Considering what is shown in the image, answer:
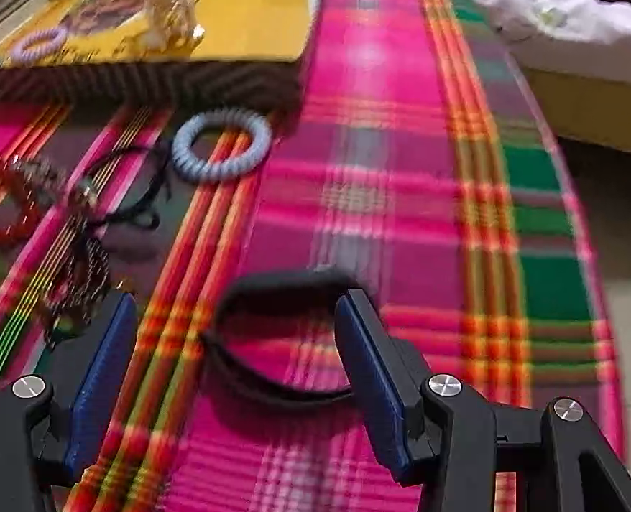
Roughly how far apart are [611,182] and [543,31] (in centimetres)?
57.4

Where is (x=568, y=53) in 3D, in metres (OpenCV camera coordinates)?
(0.418, -0.291, 0.563)

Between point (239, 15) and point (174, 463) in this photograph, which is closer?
point (174, 463)

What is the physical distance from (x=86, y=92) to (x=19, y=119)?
2.26 inches

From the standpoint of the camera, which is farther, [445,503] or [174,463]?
[174,463]

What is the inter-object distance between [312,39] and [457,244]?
0.164 meters

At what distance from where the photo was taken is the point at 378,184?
0.713ft

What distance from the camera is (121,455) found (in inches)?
5.27

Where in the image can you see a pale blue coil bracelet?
[220, 146]

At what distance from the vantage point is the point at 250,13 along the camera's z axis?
32.7cm

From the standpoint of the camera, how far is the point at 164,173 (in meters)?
0.217

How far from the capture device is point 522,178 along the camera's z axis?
223mm

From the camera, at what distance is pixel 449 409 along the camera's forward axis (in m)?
0.080

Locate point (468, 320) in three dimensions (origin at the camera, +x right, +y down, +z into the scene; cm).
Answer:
(6.4, 2.8, 17.5)

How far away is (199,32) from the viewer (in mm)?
293

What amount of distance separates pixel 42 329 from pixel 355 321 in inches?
5.30

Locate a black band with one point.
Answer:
(280, 278)

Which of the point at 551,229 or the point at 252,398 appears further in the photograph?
the point at 551,229

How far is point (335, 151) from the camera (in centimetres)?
23.1
